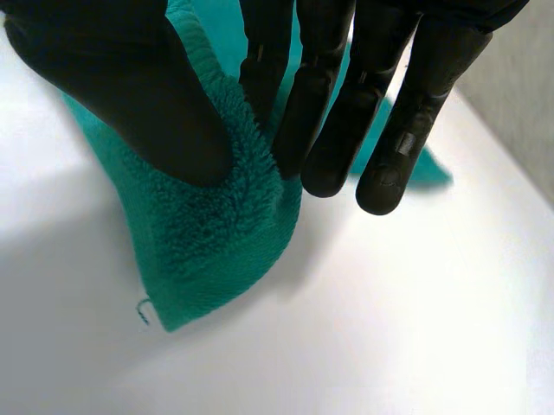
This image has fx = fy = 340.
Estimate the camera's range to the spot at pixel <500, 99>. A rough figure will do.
54 cm
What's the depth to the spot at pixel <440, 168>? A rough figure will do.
34 cm
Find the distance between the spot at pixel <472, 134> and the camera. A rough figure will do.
49 cm
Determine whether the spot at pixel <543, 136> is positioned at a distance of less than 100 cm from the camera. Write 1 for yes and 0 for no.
1
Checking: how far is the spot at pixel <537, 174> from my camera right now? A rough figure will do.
54 cm
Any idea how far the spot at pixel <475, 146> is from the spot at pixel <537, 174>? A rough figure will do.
17 cm
